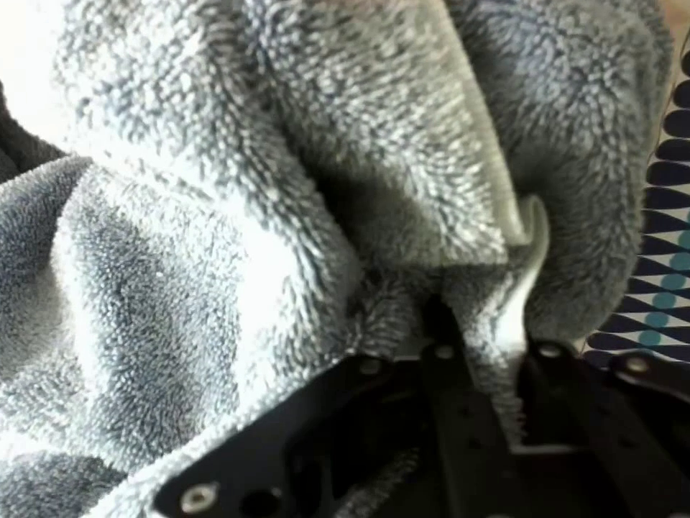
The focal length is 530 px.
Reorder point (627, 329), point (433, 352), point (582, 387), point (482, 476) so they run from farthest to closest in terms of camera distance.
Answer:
point (627, 329) → point (433, 352) → point (582, 387) → point (482, 476)

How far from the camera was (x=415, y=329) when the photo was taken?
135mm

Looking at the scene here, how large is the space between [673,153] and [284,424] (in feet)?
1.166

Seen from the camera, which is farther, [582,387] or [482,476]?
[582,387]

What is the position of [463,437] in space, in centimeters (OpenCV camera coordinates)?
(2.0, 3.1, 8.9)

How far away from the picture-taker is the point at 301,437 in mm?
98

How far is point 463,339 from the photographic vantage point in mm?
130

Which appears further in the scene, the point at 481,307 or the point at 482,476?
the point at 481,307

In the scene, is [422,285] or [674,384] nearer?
[674,384]

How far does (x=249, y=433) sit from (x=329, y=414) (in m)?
0.015

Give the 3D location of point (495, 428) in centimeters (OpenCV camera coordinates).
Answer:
(2.7, 3.0, 9.2)

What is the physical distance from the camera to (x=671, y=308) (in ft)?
1.336

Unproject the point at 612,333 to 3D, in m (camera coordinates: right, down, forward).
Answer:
(0.226, 0.063, 0.434)

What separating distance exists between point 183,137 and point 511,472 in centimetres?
8.6

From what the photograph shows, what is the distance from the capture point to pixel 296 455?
9.5 cm

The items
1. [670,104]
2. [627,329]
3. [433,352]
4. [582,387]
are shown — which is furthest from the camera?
[627,329]

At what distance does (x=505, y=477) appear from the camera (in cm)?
7.7

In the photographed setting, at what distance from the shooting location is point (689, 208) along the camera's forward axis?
0.364m

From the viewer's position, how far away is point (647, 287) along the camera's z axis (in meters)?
0.403

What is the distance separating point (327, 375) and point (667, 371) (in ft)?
0.250

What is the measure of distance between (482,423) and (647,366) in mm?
49

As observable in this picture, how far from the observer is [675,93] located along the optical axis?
32.8 centimetres

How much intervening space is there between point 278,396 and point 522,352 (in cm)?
5.9
